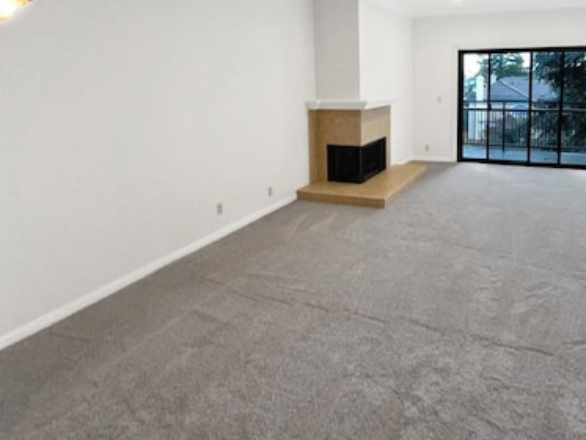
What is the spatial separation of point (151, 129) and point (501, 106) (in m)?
6.48

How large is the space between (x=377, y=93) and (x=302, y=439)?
5.60 m

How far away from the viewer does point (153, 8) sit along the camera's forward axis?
4.12 m

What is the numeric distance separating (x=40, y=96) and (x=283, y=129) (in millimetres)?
3064

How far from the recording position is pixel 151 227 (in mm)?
4366

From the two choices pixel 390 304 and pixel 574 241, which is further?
pixel 574 241

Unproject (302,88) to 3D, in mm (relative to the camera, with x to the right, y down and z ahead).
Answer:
(133, -1604, 6377)

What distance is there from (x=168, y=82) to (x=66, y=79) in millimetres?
971

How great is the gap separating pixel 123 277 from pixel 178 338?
1.09 meters

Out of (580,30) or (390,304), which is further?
(580,30)

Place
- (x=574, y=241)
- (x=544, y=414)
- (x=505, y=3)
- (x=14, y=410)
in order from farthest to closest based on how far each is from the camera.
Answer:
(x=505, y=3) > (x=574, y=241) > (x=14, y=410) > (x=544, y=414)

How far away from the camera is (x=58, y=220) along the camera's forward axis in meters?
3.58

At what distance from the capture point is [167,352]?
3.10 metres

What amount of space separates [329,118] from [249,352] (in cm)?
425

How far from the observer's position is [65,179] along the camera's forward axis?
3.59 meters

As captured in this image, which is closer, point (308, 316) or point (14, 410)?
point (14, 410)

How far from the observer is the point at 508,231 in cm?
491

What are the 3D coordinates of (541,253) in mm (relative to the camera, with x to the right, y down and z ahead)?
(2118, 290, 4253)

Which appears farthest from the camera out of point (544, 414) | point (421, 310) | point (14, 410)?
point (421, 310)

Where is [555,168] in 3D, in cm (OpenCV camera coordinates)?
(418, -81, 786)

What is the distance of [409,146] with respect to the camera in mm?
8889

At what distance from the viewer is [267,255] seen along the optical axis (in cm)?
460

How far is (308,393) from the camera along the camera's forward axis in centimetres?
260
